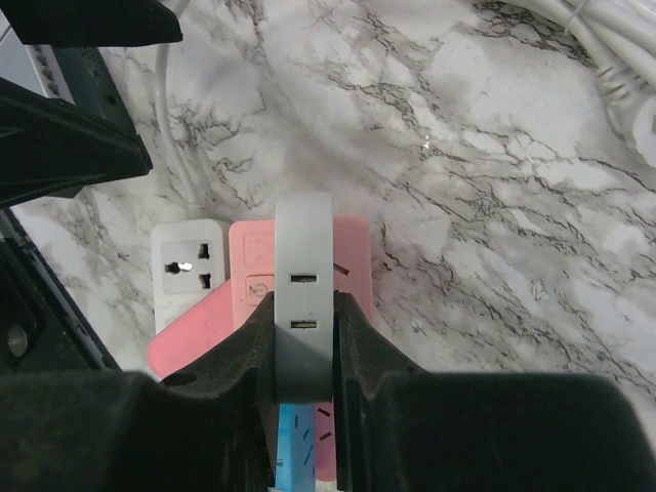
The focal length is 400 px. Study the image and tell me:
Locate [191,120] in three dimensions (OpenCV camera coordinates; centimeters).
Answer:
(-10.7, -9.8, 30.5)

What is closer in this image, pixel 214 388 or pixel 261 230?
pixel 214 388

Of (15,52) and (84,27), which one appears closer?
(84,27)

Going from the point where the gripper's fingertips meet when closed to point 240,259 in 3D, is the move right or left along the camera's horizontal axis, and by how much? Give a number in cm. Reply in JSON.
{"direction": "left", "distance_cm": 3.1}

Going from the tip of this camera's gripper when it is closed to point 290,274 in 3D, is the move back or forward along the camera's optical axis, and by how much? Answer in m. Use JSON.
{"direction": "back", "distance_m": 0.038}

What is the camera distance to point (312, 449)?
0.611ft

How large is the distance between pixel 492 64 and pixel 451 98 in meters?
0.027

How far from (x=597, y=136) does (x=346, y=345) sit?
0.182 meters

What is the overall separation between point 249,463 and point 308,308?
4.2cm

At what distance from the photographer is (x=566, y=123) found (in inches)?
8.02

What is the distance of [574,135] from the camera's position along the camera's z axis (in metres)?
0.202

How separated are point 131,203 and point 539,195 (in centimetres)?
30.3

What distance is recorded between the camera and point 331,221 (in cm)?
11.3

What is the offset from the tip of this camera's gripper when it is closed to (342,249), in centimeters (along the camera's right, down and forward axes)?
(1.0, -1.9, 1.1)

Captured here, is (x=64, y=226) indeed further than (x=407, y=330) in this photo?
Yes

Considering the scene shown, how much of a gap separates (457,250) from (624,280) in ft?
0.265

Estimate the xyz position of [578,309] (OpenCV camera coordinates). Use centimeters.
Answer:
(12.6, 3.1, 20.3)

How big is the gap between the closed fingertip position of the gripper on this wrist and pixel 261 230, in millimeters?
38

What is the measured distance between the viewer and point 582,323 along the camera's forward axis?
0.202 meters

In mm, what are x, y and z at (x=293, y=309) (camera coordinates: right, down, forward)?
(-10, 17, 111)

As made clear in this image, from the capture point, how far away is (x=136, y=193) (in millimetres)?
331

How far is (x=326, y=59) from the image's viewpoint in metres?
0.258

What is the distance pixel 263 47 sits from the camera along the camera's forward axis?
0.910ft

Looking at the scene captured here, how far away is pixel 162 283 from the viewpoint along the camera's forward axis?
26.3 cm

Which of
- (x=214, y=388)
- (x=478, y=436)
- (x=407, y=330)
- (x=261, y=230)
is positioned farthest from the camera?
(x=407, y=330)

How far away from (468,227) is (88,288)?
32.8cm

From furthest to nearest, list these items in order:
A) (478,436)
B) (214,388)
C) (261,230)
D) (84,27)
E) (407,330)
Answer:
(407,330) > (84,27) > (261,230) > (214,388) > (478,436)
